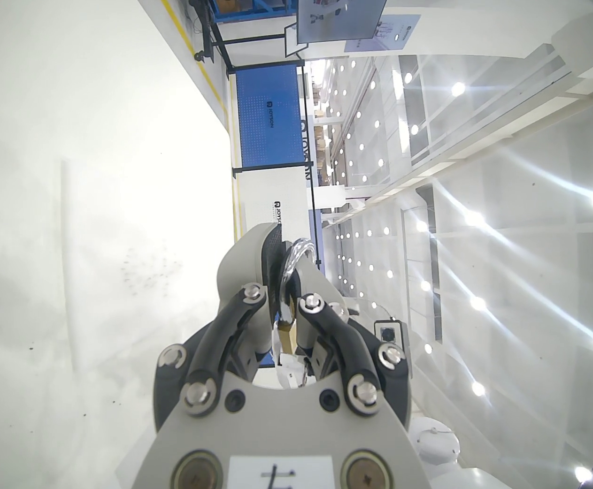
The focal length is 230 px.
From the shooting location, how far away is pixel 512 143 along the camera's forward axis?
5.165 metres

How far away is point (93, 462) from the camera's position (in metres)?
0.195

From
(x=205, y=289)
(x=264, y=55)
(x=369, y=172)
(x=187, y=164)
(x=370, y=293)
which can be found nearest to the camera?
(x=187, y=164)

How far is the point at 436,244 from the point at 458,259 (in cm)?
77.6

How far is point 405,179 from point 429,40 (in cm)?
454.7

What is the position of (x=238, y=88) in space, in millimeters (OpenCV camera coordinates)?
(-873, -2343, 3279)

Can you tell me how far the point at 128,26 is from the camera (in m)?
0.261

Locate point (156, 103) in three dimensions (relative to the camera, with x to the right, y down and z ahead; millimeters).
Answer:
(-219, -221, 332)

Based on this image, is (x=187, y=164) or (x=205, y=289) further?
(x=205, y=289)

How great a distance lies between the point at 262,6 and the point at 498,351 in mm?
8509

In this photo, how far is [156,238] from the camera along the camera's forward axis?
1.066ft

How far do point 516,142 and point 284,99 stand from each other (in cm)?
569.5

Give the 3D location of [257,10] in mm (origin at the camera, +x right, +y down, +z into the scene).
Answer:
(-430, -2612, 2336)

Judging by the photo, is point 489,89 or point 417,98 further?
point 417,98

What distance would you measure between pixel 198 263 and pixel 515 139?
7563mm

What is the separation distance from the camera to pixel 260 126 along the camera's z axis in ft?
10.815

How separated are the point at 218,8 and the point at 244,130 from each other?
54.10 inches

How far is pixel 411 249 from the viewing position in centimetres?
778.3

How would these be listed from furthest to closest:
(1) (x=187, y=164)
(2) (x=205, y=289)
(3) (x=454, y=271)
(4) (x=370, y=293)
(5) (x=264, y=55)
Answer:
1. (4) (x=370, y=293)
2. (3) (x=454, y=271)
3. (5) (x=264, y=55)
4. (2) (x=205, y=289)
5. (1) (x=187, y=164)

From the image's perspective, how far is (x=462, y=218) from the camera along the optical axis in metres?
6.280

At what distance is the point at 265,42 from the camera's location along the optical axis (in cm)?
283.4

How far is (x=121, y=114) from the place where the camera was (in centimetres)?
26.0
